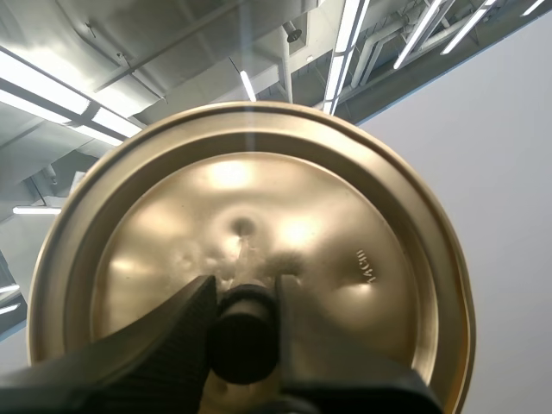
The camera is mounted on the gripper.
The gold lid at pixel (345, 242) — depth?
14 cm
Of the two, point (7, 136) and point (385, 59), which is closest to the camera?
point (7, 136)
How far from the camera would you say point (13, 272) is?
309 cm
